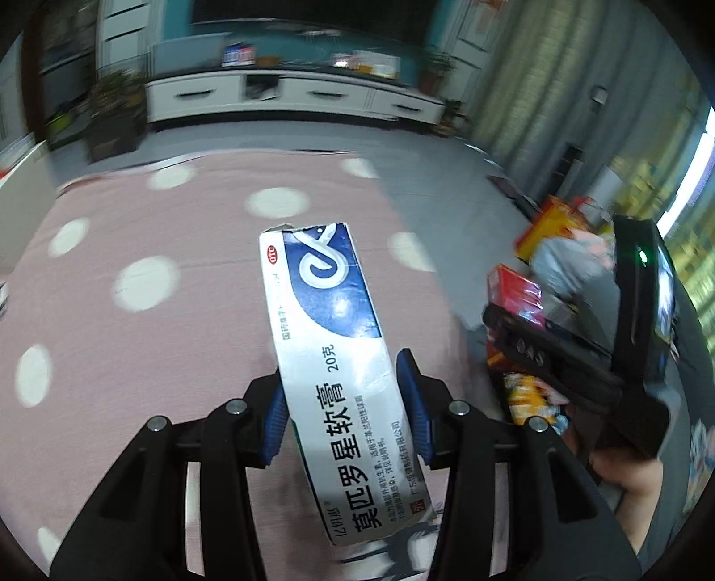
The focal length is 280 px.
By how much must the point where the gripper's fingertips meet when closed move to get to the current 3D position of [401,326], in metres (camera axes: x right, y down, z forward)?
(0.052, 0.002, 0.128)

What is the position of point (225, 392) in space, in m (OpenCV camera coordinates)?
(-0.093, 0.080, 0.185)

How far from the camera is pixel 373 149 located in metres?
1.488

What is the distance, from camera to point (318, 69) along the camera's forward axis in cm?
132.4

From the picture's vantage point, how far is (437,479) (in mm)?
174

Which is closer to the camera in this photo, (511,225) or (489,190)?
(511,225)

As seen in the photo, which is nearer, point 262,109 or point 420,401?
point 420,401

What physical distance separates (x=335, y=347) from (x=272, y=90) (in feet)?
5.968

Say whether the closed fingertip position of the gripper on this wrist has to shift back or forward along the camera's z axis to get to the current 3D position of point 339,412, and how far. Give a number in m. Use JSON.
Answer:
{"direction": "back", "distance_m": 0.050}

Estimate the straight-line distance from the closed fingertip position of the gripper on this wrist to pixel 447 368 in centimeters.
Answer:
15.2

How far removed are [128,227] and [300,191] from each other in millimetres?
235

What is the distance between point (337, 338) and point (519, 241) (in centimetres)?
142.0

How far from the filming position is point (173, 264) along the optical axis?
0.788 feet

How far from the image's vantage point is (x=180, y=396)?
0.172 meters

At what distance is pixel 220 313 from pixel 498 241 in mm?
1325

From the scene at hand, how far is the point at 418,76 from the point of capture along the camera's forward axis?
1656mm

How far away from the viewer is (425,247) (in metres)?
1.015

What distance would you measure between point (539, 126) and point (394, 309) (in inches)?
90.33

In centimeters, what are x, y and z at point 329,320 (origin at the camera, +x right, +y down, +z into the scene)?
(-0.6, 1.1, 9.5)

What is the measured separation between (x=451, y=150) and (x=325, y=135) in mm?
1067

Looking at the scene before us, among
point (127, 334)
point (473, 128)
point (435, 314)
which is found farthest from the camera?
point (473, 128)

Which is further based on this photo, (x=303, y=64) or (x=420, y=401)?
(x=303, y=64)

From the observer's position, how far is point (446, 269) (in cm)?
96.4

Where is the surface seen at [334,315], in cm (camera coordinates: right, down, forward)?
(-0.4, 0.9, 9.6)

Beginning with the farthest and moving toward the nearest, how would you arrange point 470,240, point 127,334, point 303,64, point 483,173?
1. point 483,173
2. point 303,64
3. point 470,240
4. point 127,334

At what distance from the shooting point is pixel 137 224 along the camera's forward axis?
25.9 centimetres

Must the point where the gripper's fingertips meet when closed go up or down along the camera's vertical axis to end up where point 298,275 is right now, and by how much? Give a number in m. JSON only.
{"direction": "up", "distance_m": 0.040}
